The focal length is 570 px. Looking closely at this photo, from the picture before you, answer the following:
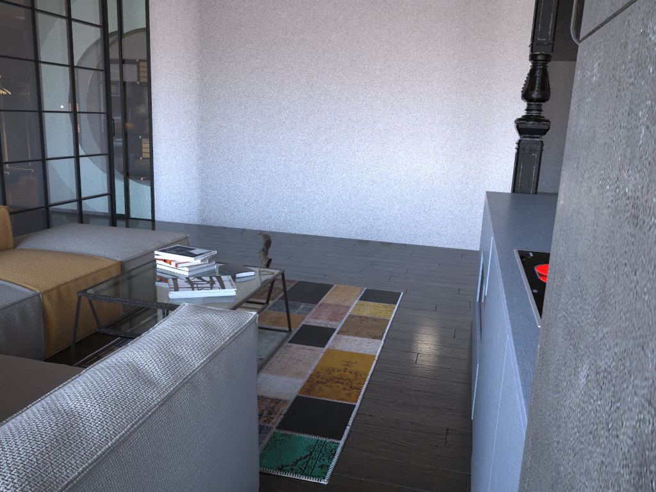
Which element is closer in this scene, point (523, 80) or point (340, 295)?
point (340, 295)

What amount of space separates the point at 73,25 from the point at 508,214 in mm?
3991

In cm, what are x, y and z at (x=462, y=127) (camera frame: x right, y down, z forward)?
(130, -118, 551)

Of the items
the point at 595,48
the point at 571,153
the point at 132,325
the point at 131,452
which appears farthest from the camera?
the point at 132,325

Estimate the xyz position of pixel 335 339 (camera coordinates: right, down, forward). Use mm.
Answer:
(42, 516, 3248)

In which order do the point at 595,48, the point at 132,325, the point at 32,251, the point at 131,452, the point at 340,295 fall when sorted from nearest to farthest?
1. the point at 595,48
2. the point at 131,452
3. the point at 132,325
4. the point at 32,251
5. the point at 340,295

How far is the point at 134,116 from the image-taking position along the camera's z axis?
6350 mm

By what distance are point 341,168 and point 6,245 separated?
3.28 metres

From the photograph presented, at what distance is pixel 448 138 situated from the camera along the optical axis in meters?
5.56

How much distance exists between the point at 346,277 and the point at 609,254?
4149 millimetres

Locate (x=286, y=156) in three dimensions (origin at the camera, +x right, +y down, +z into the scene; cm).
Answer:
(-44, -98, 600)

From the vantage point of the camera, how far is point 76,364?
8.97 feet

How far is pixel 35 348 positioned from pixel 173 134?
3.95 meters

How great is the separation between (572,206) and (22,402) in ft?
5.44

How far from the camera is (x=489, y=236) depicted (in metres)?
2.48

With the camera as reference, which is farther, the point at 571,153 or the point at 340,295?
the point at 340,295

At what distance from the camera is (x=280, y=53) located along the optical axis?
5.78m

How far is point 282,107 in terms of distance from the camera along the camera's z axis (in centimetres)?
590

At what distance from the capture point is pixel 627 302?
35 cm

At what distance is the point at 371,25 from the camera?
5514 millimetres

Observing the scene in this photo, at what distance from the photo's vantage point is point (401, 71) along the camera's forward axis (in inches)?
218

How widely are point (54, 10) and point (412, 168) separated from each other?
3428 mm
